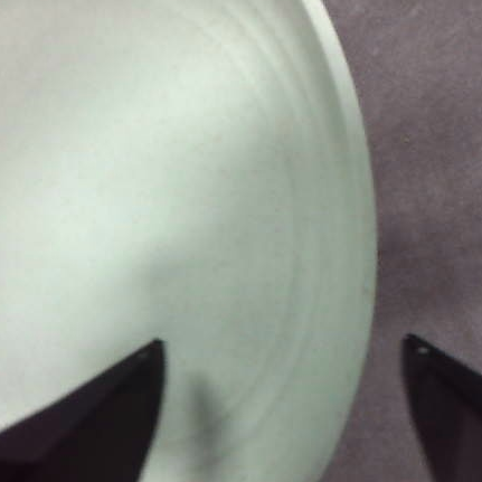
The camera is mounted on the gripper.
| the plate at x=144, y=161 lateral offset from jaws | 1.7 in to the left |
| the plate at x=144, y=161 along-axis distance ahead of gripper | 1.7 in |
| tool-frame up/down offset to the plate at x=144, y=161 | 1.7 in up |
